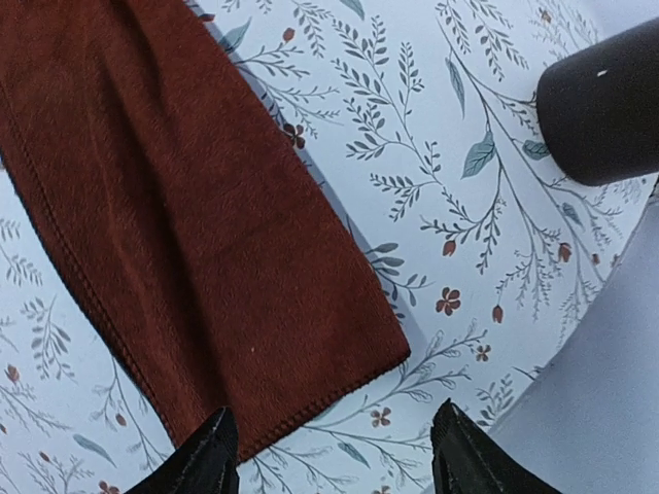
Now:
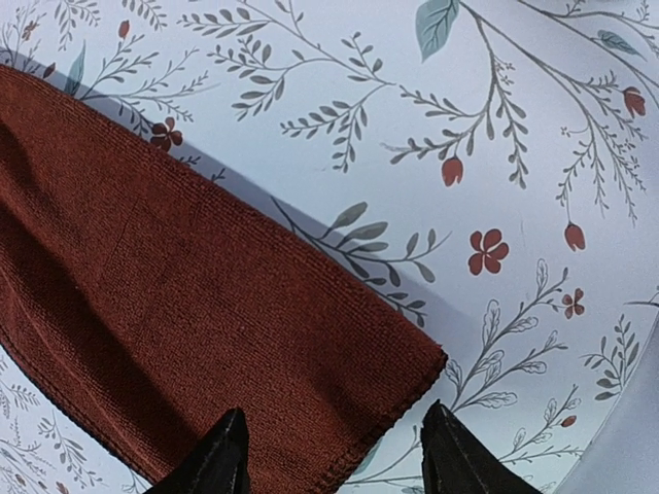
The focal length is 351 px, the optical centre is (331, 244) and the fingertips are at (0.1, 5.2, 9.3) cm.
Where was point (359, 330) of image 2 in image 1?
[375, 316]
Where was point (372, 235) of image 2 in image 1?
[393, 264]
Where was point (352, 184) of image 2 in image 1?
[395, 230]
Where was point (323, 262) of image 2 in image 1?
[367, 268]
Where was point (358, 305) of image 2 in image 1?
[380, 301]
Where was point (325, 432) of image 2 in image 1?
[316, 379]
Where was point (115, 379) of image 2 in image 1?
[171, 289]
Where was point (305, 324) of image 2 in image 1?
[339, 301]
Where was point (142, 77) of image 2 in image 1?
[290, 83]
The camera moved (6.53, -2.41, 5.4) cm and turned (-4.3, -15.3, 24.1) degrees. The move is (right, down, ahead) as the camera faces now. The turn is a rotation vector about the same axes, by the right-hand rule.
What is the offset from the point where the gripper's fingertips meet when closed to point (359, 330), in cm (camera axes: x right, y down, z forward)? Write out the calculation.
Same point in image 1: (375, 316)
Lens distortion: small
With the camera's turn undone = (375, 316) rotated by (4.3, 15.3, -24.1) degrees = (495, 248)
Shift in x = 495 - 359 = 136 px
Pixels from centre = 495 - 331 = 164 px
Depth = (focal length * move right - pixels from centre * move ahead) / shift = (351 * 6.53 - 164 * 5.4) / 136 = (2292.03 - 885.6) / 136 = 1406.43 / 136 = 10.3 cm
Right of the camera = (x - centre x) * depth / focal length = (359 - 331) * 10.3 / 351 = 0.8 cm
Down from the camera = (y - centre y) * depth / focal length = (330 - 244) * 10.3 / 351 = 2.5 cm
Offset = (right, down, depth) - fingertips = (0.8, 2.5, 10.3) - (0.1, 5.2, 9.3) = (0.7, -2.7, 1.0) cm
Would closing now pinch that exact spot? no
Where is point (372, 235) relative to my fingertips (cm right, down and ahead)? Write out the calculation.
Same point in image 1: (393, 264)
Lens distortion: small
With the camera's turn undone = (393, 264) rotated by (4.3, 15.3, -24.1) degrees = (492, 189)
Shift in x = 492 - 372 = 120 px
Pixels from centre = 492 - 331 = 161 px
Depth = (focal length * move right - pixels from centre * move ahead) / shift = (351 * 6.53 - 161 * 5.4) / 120 = (2292.03 - 869.4) / 120 = 1422.63 / 120 = 11.9 cm
Right of the camera = (x - centre x) * depth / focal length = (372 - 331) * 11.9 / 351 = 1.4 cm
Down from the camera = (y - centre y) * depth / focal length = (235 - 244) * 11.9 / 351 = -0.3 cm
Offset = (right, down, depth) - fingertips = (1.4, -0.3, 11.9) - (0.1, 5.2, 9.3) = (1.3, -5.5, 2.6) cm
Would closing now pinch that exact spot? no
